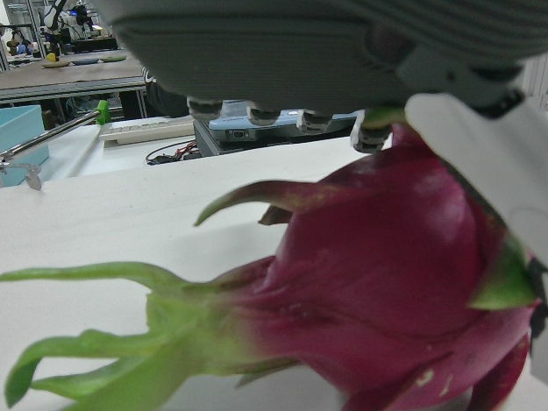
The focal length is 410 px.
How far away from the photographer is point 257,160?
1.538 ft

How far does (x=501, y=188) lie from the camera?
0.077 meters

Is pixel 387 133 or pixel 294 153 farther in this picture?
pixel 294 153

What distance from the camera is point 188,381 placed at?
0.191 metres

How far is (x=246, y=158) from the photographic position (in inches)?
18.80

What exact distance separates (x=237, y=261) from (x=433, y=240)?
0.617 feet

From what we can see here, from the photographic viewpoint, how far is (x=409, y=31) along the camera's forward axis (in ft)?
0.210

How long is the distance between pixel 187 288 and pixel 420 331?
0.242 ft

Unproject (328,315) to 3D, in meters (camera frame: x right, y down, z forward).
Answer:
(0.015, 0.030, 0.109)

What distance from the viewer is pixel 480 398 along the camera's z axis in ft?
0.502

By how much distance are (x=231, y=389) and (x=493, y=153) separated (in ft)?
0.513

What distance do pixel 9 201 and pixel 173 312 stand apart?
14.36 inches

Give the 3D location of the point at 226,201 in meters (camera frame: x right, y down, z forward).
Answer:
(-0.015, -0.001, 0.126)

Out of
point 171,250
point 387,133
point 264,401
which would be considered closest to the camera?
point 387,133

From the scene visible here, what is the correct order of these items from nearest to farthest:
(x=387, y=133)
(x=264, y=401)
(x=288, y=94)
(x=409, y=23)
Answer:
(x=409, y=23)
(x=288, y=94)
(x=387, y=133)
(x=264, y=401)

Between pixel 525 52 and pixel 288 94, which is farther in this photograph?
pixel 288 94

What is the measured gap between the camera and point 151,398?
12.8cm

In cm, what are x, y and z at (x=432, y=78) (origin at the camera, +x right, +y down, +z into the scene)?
(2.8, -2.3, 7.3)

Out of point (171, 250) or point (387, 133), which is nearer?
point (387, 133)

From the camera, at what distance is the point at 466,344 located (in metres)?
0.106

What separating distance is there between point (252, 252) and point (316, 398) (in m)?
0.127

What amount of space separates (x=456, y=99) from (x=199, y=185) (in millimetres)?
354

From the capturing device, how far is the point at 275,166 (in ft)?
1.457
